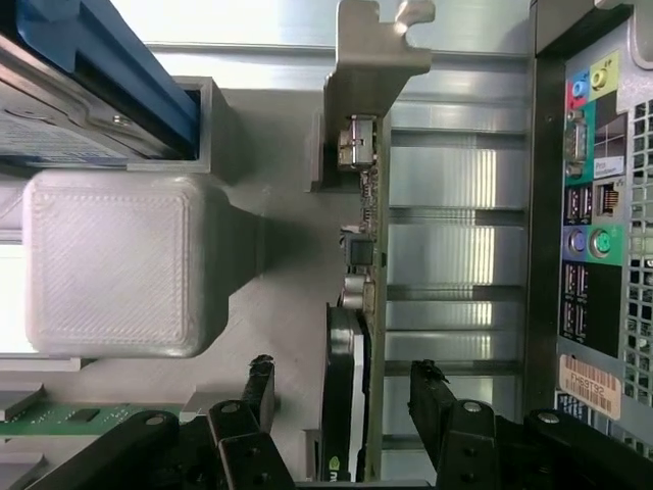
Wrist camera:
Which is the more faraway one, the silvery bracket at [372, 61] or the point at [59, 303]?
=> silvery bracket at [372, 61]
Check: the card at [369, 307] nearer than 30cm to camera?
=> yes
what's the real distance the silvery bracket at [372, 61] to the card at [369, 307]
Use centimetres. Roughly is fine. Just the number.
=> 7
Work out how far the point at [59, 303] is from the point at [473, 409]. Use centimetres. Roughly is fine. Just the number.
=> 9
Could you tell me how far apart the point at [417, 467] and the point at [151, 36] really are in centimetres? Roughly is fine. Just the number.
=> 26
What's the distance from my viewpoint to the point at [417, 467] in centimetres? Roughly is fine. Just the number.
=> 21
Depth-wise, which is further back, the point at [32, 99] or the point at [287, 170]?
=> point at [287, 170]
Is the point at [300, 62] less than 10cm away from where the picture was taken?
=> no
